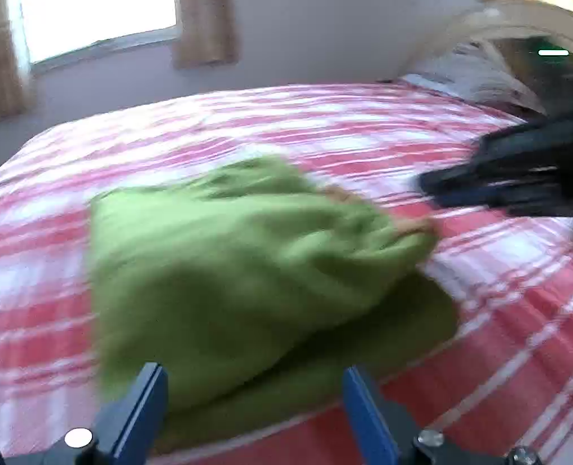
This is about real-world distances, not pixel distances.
> Give me the direct distance from the spot at (338, 442) to the spot at (349, 103). No need to be exact.
0.95m
> From this vantage point, how far off is the spot at (349, 103)? No need to be exact.
0.95m
> Measure how far the spot at (261, 440) and the spot at (130, 47) are from each other. No need to be exact.
2.17m
> Find the depth of the spot at (261, 440). No need to be exact.
0.14m
> How far does the spot at (9, 122) lie from the point of view of this shot? No need to be exact.
1.52m
> Give me the depth of the spot at (130, 47). No need to be exact.
1.70m
> How far apart are the spot at (9, 122) and the spot at (3, 327) in real space, point to point? No need to be exact.
2.11m
> So which is further, the spot at (338, 442) or the spot at (7, 236)?
the spot at (7, 236)
